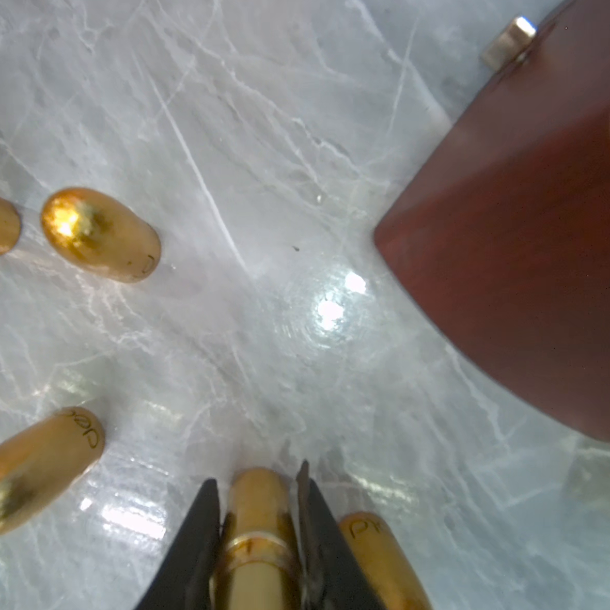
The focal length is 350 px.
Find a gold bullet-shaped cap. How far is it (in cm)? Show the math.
Location: (17, 480)
Edges: (3, 442), (48, 503)
Span in the image = √((48 − 3)² + (503 − 442)²) = 76 px
Real span ≈ 1.7 cm
Distance = focal length × real span / span in the image = 350 × 1.7 / 76 = 7.8 cm
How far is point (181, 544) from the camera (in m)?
0.072
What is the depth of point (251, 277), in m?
0.109
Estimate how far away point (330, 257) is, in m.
0.109
